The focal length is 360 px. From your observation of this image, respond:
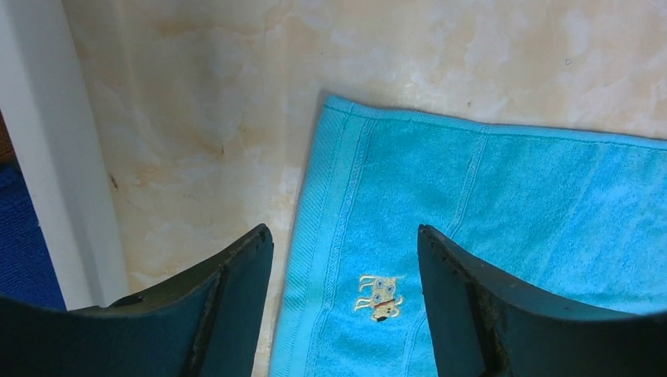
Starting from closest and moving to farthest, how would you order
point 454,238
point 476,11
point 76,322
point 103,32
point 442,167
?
point 76,322, point 103,32, point 476,11, point 442,167, point 454,238

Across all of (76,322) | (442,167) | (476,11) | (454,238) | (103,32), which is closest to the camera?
(76,322)

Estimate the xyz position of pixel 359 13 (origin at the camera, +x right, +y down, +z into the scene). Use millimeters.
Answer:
(13, -86, 174)

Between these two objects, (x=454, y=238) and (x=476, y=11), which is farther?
(x=454, y=238)

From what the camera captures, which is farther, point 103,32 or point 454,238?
point 454,238

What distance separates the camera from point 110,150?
0.179 m

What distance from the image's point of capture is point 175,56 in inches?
6.61

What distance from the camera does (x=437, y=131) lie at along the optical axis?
0.204 meters

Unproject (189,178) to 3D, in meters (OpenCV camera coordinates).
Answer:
(-0.076, -0.005, 0.191)

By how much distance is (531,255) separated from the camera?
0.837 feet

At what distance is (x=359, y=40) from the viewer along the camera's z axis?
0.179m

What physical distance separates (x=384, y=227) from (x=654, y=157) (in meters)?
0.198

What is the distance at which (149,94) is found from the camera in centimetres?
17.2

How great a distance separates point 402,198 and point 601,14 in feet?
0.500

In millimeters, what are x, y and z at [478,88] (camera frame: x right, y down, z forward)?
(83, -57, 200)

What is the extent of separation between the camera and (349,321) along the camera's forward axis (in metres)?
0.250

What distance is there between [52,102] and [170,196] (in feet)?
0.297

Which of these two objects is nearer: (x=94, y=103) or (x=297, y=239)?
(x=94, y=103)

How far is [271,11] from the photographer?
16.7 centimetres

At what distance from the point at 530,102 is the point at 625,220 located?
0.136 metres

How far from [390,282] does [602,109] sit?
0.578 ft

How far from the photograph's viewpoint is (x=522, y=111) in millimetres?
210

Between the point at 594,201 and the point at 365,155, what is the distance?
175 mm
